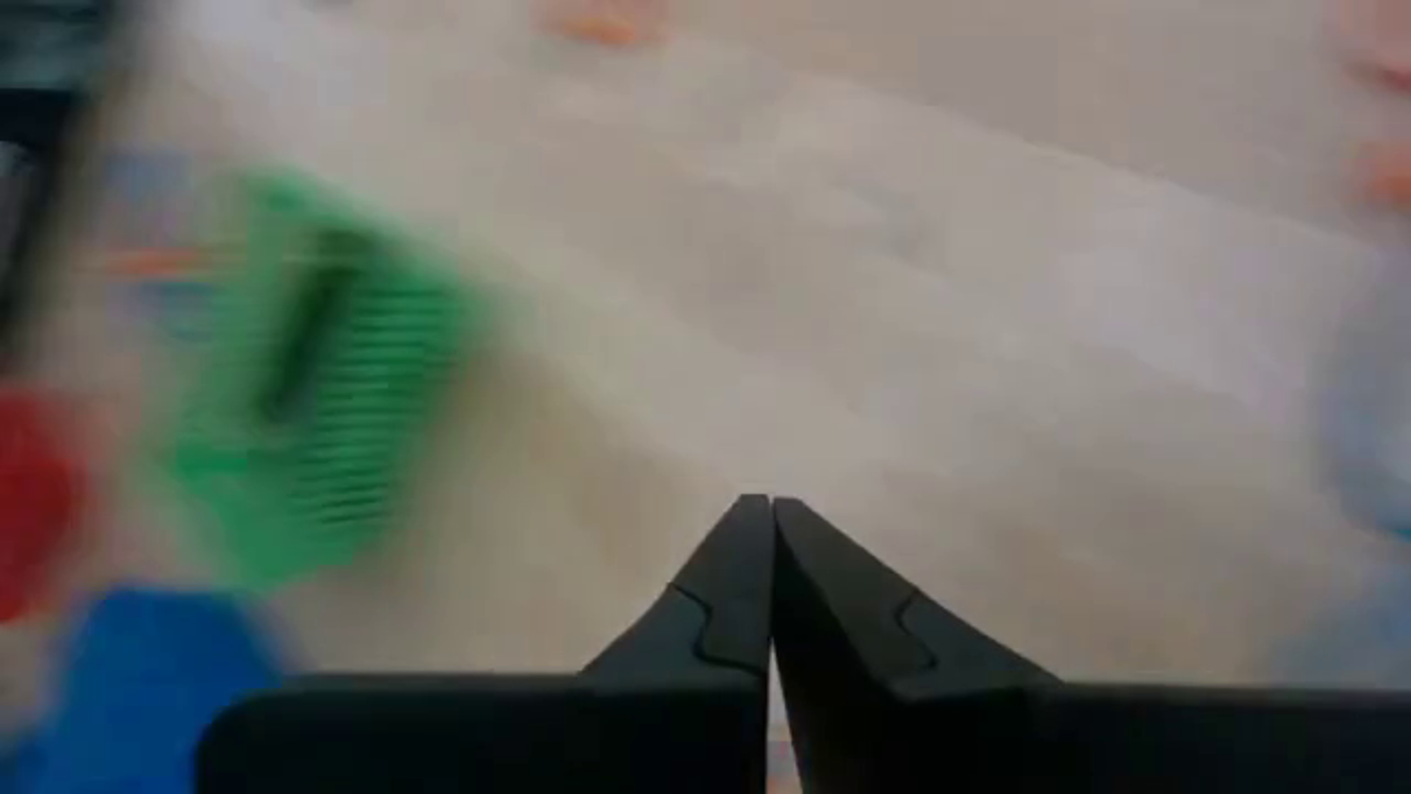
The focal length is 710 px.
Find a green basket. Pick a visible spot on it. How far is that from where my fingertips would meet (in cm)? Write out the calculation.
Where the fingertips would meet: at (776, 523), depth ≈ 10.9 cm
Green basket: at (345, 312), depth ≈ 31.4 cm
Ahead = object depth - fingertip depth = 31.4 - 10.9 = 20.5 cm
Right of the fingertips ≈ -17.1 cm
Down from the fingertips ≈ -5.8 cm
Distance = √(ahead² + right² + down²) = √(20.5² + (-17.1)² + (-5.8)²) = 27.3 cm
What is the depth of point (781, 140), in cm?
24.4
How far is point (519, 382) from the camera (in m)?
0.291
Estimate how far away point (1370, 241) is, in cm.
16.5
